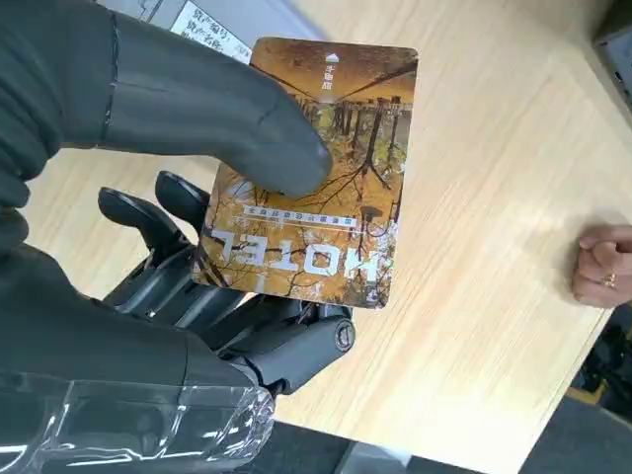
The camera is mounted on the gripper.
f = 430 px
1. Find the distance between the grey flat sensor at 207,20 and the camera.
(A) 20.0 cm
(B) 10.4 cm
(A)
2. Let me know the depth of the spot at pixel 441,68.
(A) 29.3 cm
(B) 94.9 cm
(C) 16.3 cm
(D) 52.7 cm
(A)
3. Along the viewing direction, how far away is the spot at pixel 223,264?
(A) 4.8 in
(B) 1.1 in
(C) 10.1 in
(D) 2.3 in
(A)
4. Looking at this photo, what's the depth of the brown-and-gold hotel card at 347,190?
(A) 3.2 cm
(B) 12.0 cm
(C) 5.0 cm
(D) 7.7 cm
(B)
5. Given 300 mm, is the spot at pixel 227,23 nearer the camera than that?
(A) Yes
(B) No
(A)
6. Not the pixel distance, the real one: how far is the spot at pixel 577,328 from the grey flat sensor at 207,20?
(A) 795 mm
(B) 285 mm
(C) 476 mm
(C)
